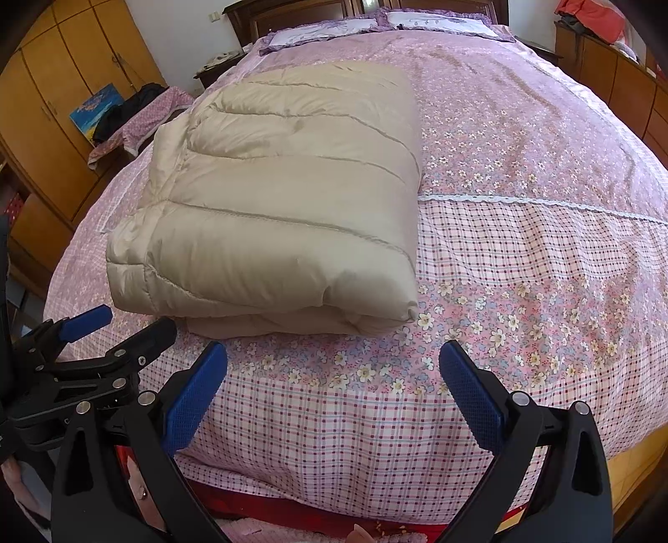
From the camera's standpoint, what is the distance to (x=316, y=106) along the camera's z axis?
153 millimetres

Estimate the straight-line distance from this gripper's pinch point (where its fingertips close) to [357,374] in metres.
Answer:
0.04

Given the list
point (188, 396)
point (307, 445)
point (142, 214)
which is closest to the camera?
point (188, 396)

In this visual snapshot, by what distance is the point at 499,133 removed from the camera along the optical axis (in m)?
0.24

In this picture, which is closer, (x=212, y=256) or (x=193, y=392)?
(x=193, y=392)

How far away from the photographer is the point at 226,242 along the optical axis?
114mm

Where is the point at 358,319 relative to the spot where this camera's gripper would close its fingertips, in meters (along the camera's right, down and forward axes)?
(0.013, -0.012, 0.003)

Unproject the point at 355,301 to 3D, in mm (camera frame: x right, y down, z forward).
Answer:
(10, 11, 104)

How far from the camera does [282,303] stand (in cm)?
11.1

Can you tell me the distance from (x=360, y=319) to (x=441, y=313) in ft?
0.21

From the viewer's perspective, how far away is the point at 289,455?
0.441ft

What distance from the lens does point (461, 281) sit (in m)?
0.17

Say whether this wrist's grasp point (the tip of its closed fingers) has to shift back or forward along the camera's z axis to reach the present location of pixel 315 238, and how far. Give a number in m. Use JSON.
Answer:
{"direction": "back", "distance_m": 0.025}

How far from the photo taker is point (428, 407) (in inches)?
5.17

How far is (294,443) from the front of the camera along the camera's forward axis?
0.14 metres

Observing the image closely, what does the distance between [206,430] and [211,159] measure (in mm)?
200

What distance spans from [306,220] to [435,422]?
0.440 ft

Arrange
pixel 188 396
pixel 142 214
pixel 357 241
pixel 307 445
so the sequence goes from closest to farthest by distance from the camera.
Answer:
pixel 188 396
pixel 357 241
pixel 307 445
pixel 142 214

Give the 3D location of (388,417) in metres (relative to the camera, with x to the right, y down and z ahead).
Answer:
(0.034, 0.086, 0.135)

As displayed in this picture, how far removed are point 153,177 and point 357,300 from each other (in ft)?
0.72

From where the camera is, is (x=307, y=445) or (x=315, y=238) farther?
(x=307, y=445)

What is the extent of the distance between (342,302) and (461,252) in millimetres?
123

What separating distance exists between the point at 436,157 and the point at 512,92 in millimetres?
341

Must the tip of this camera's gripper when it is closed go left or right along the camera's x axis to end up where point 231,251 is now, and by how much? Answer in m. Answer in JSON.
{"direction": "left", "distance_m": 0.047}

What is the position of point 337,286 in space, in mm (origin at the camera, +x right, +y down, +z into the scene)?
(2, 5, 101)

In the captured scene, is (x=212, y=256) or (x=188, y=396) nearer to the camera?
(x=188, y=396)

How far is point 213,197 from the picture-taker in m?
0.13
